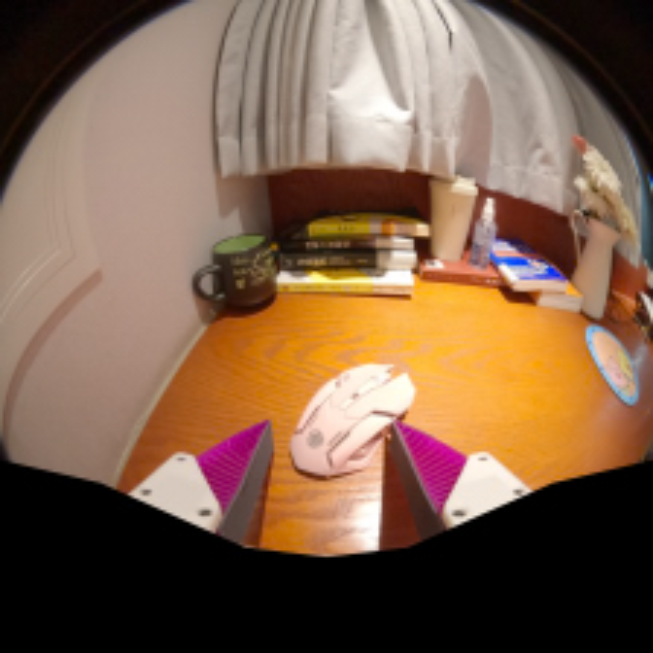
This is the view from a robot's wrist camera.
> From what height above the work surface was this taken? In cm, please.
About 20.0 cm
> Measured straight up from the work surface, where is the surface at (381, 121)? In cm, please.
About 25.7 cm
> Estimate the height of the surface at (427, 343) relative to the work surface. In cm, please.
About 0.0 cm
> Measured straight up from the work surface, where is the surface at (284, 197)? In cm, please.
About 12.2 cm
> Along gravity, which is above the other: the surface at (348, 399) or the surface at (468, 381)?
The surface at (348, 399)
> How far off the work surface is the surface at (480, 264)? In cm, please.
About 3.6 cm
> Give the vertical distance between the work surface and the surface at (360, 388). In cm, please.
About 3.5 cm
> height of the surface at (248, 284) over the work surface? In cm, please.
About 5.2 cm
